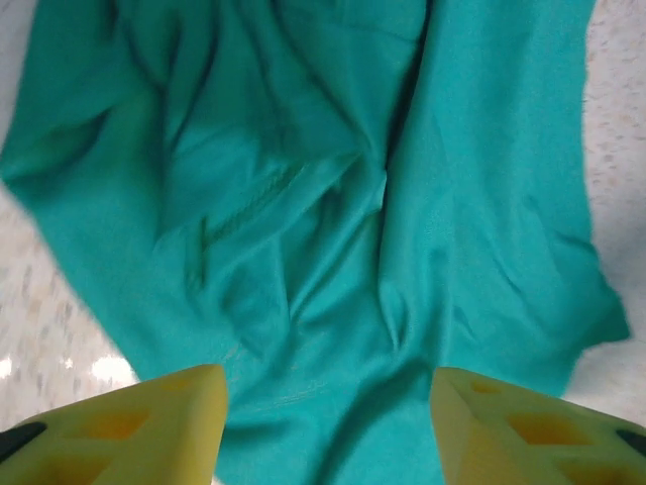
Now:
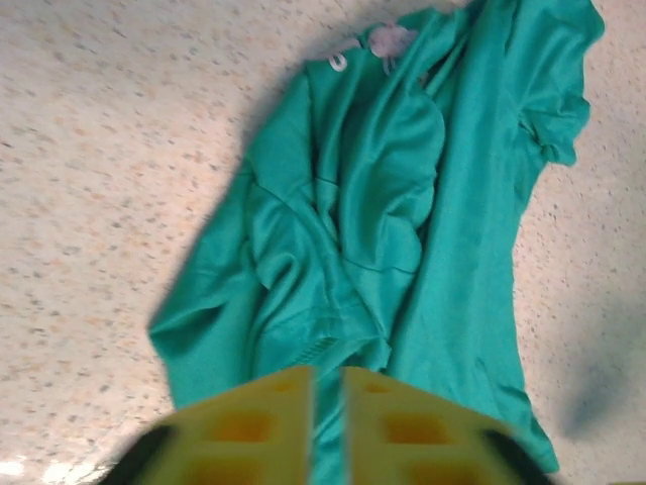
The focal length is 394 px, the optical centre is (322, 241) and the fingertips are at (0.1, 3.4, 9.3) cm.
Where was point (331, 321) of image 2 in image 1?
[281, 132]
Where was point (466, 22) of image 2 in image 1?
out of view
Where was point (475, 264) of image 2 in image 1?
[527, 32]
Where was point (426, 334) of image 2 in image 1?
[445, 155]
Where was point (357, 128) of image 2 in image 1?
out of view
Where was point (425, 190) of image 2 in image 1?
out of view
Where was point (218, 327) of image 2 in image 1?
[104, 153]
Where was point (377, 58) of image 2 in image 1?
out of view
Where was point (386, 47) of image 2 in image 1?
out of view
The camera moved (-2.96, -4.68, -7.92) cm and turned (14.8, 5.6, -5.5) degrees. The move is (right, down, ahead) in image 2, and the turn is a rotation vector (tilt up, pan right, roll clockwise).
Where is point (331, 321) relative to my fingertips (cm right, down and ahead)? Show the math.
Match in image 1: (281, 132)
Lens distortion: small
Corrected for the turn = (281, 132) rotated by (-14.8, -5.6, 5.5) degrees = (249, 230)
Parallax in y = 230 - 321 = -91 px
Pixels from centre = 230 - 241 = -11 px
Depth = (focal length * move down - pixels from centre * move ahead) / parallax = (394 * (-4.68) - (-11) * (-7.92)) / (-91) = (-1843.92 - 87.12) / (-91) = -1931.04 / (-91) = 21.2 cm
Right of the camera = (x - centre x) * depth / focal length = (331 - 322) * 21.2 / 394 = 0.5 cm
Down from the camera = (y - centre y) * depth / focal length = (321 - 241) * 21.2 / 394 = 4.3 cm
From the fingertips = (right, down, depth) - fingertips = (0.5, 4.3, 21.2) - (0.1, 3.4, 9.3) = (0.4, 0.9, 11.9) cm
Is that point where the fingertips would close? no
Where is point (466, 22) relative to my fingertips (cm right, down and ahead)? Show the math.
Match in image 1: out of view, so can't triangulate
Estimated depth ≈ 25.7 cm
Right of the camera ≈ 9.5 cm
Down from the camera ≈ -14.5 cm
From the fingertips = (right, down, depth) - fingertips = (9.5, -14.5, 25.7) - (0.1, 3.4, 9.3) = (9.4, -17.9, 16.4) cm
Is that point where the fingertips would close? no
